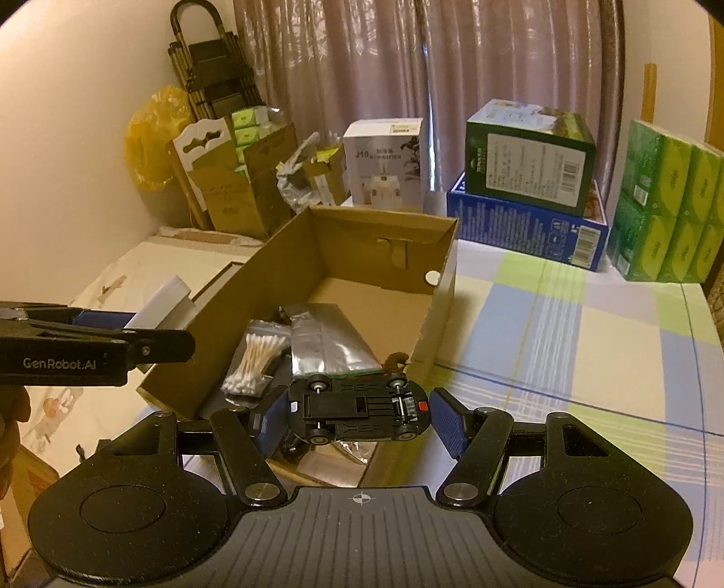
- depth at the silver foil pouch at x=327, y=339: 32.9 centimeters
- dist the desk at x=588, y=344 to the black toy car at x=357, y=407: 39.3 centimeters
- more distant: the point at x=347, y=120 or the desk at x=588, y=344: the point at x=347, y=120
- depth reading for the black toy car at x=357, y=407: 13.2 centimeters
